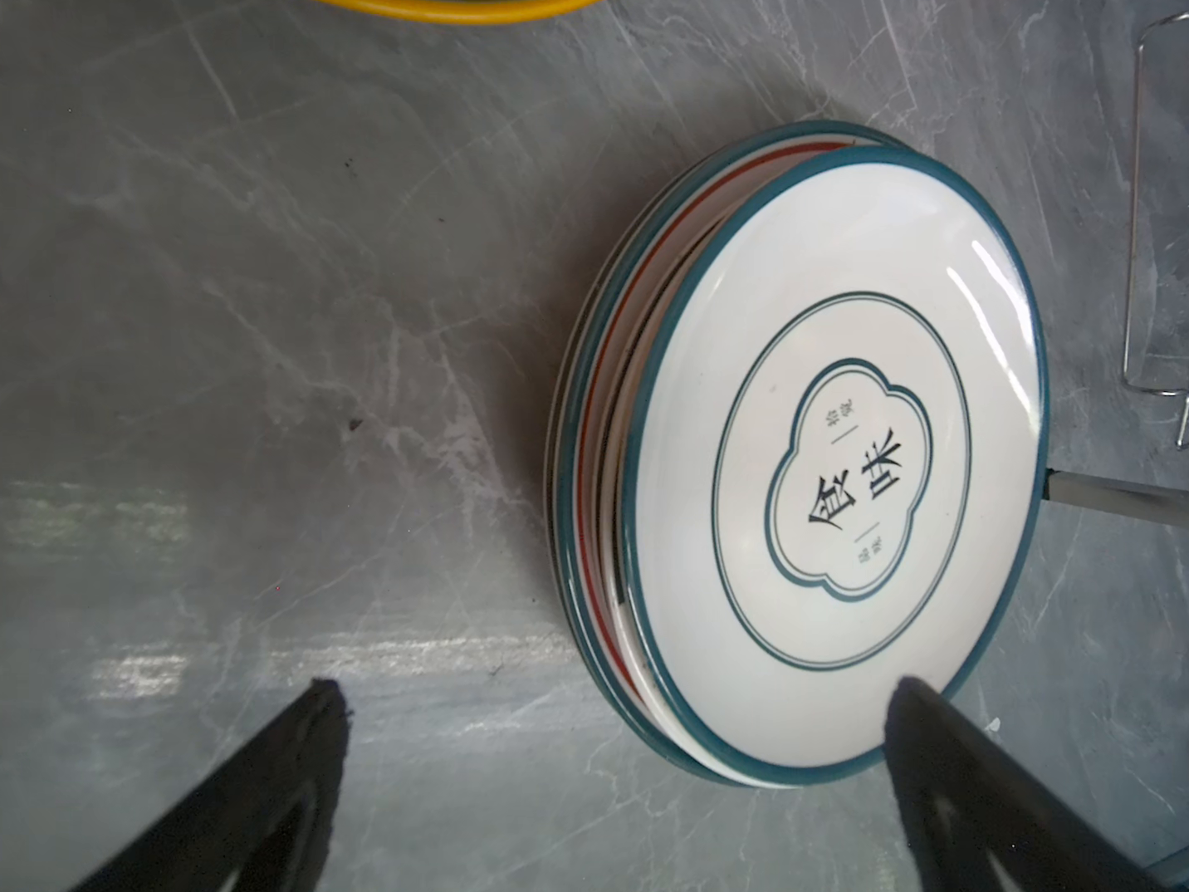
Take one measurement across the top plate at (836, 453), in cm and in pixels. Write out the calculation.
Actual span ~ 17.6 cm
Opposite edges: (814, 781), (854, 149)
Span in the image = sqrt((854 - 814)**2 + (781 - 149)**2) = 633 px
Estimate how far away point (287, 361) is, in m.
0.135
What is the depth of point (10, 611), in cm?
11.6
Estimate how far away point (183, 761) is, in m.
0.132
